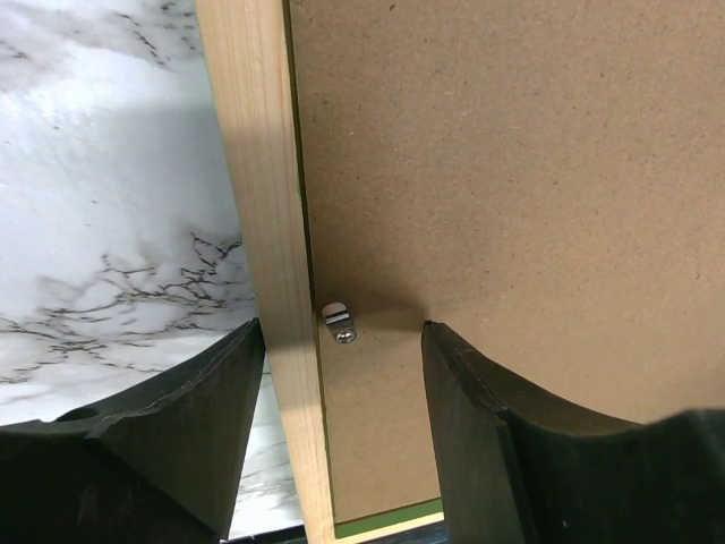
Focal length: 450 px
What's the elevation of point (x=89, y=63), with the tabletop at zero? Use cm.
0.0 cm
